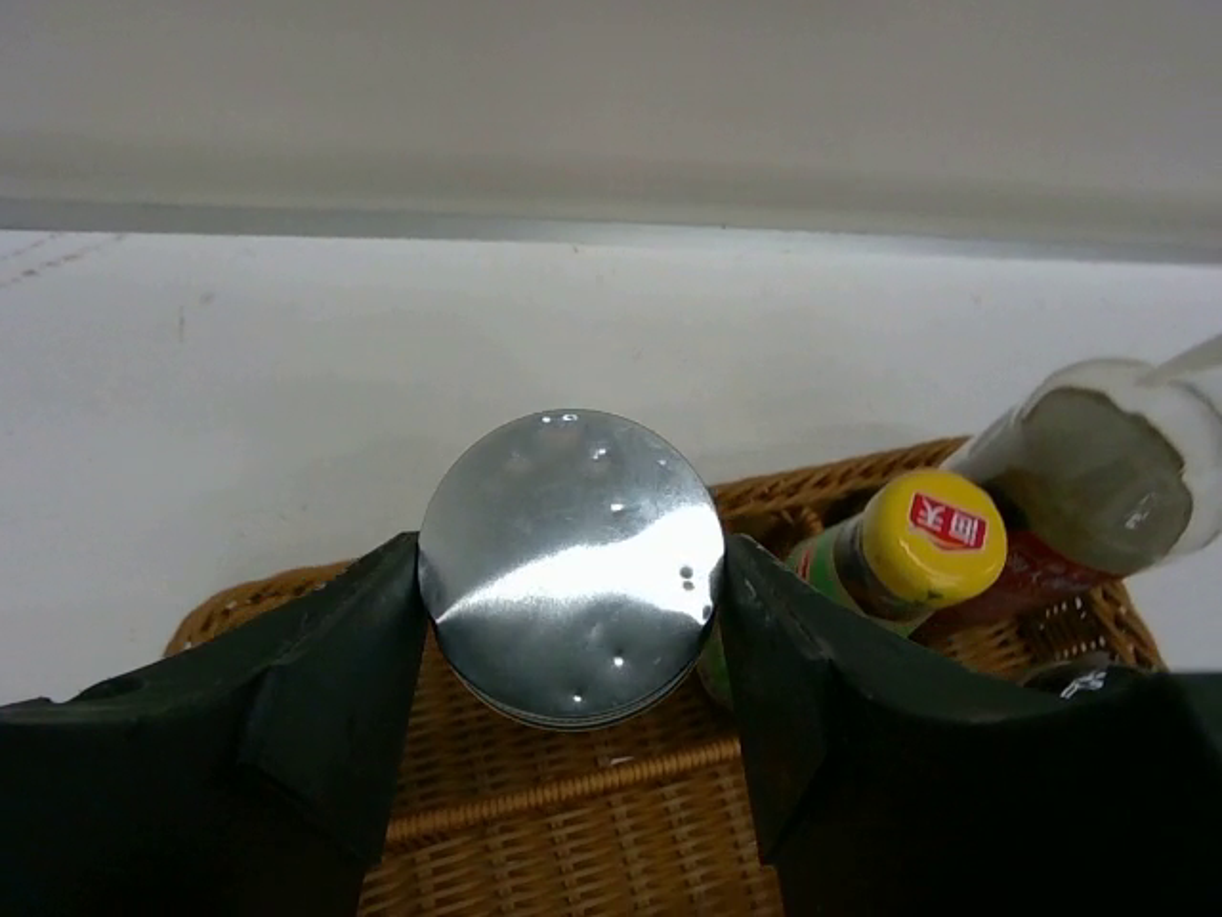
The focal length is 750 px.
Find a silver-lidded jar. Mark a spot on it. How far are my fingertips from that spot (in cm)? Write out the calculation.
Where the fingertips would meet: at (573, 552), depth ≈ 14.9 cm
Silver-lidded jar: at (575, 545), depth ≈ 13.9 cm
Forward = object depth - fingertip depth = 13.9 - 14.9 = -1.0 cm
Right of the fingertips ≈ 0.1 cm
Down from the fingertips ≈ -0.2 cm
Total distance = √(forward² + right² + down²) = √((-1.0)² + 0.1² + (-0.2)²) = 1.0 cm
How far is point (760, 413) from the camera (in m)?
0.42
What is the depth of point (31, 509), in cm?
36.5
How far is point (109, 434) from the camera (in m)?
0.38
